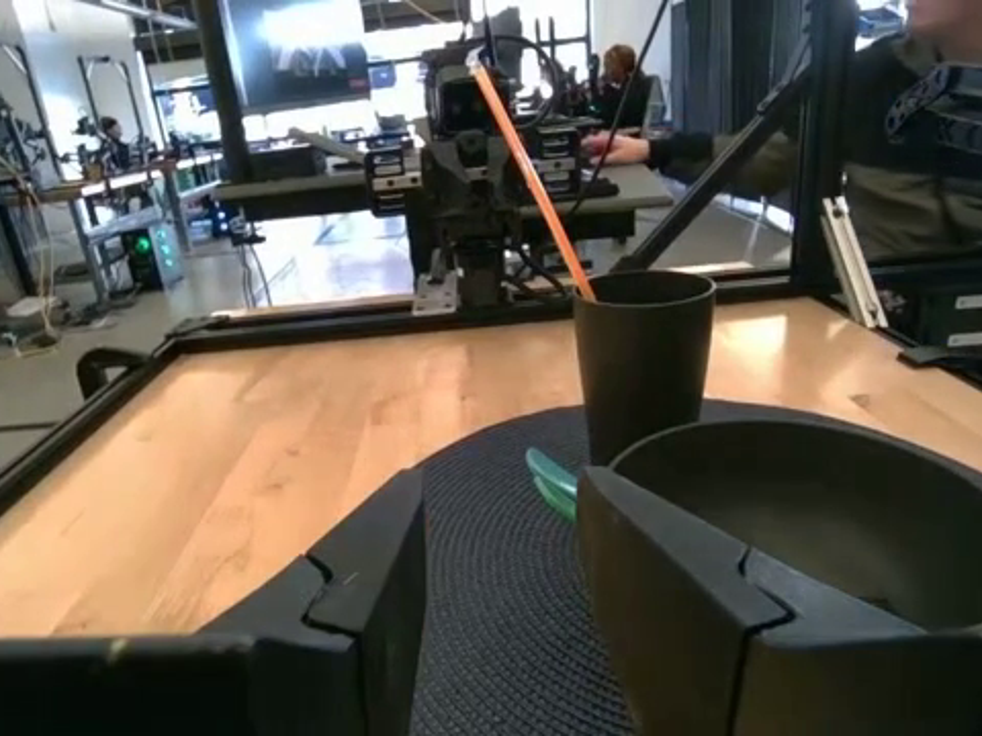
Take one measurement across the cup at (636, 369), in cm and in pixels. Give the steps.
True size ~ 6.7 cm
Endpoints: (579, 369), (706, 369)
Size in pixels = 706 - 579 = 127 px
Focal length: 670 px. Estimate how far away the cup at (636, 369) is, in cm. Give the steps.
Distance from the camera = focal length * true size / size in pixels = 670 * 6.7 / 127 = 35.3 cm
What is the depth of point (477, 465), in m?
0.467
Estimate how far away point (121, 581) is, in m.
0.391
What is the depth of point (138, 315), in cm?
445.4
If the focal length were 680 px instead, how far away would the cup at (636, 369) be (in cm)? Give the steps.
Distance from the camera = focal length * true size / size in pixels = 680 * 6.7 / 127 = 35.9 cm
